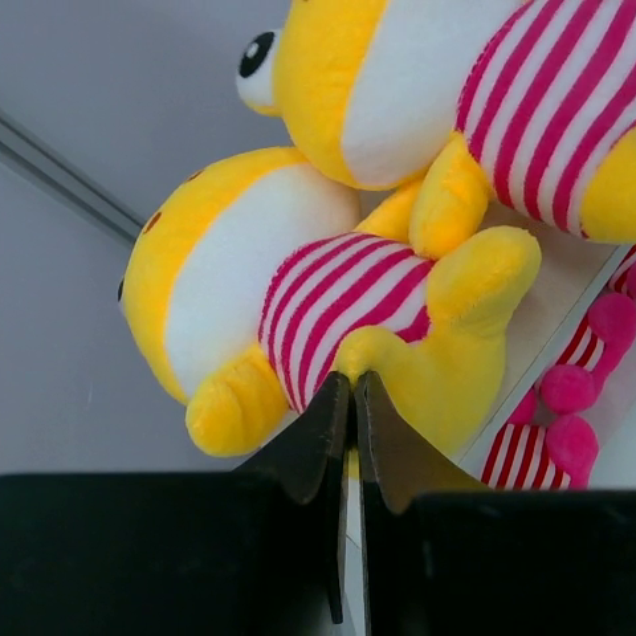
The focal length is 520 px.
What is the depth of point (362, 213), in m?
0.23
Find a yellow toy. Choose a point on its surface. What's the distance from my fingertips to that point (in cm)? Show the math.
Where the fingertips would meet: at (352, 385), depth ≈ 14.9 cm
Yellow toy: at (259, 288), depth ≈ 20.5 cm
Ahead = object depth - fingertip depth = 20.5 - 14.9 = 5.6 cm
Right of the fingertips ≈ -3.7 cm
Down from the fingertips ≈ -3.1 cm
Straight-line distance = sqrt(ahead^2 + right^2 + down^2) = sqrt(5.6^2 + (-3.7)^2 + (-3.1)^2) = 7.4 cm
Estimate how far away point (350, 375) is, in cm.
14.2
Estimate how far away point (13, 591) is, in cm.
3.0
